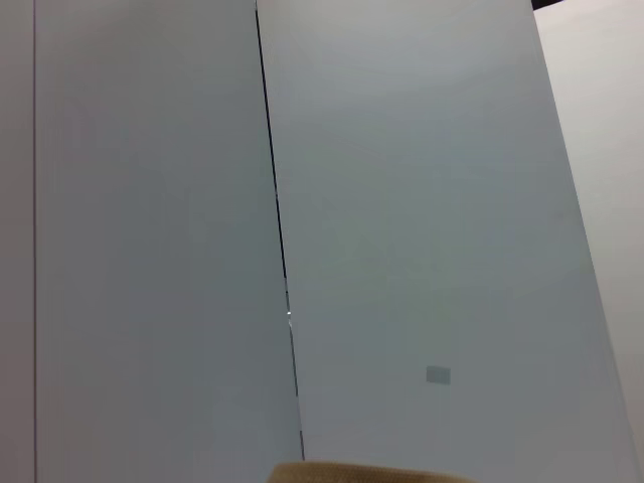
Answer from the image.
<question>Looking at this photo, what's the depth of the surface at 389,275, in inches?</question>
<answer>31.9 in</answer>
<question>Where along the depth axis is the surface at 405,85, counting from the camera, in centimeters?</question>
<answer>86.1 cm</answer>
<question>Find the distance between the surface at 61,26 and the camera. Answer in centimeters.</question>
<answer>63.6 cm</answer>
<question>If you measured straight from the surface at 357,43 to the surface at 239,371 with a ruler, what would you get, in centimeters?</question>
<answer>50.6 cm</answer>
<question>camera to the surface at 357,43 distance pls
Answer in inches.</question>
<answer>35.9 in</answer>
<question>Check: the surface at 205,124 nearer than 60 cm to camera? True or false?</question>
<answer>false</answer>
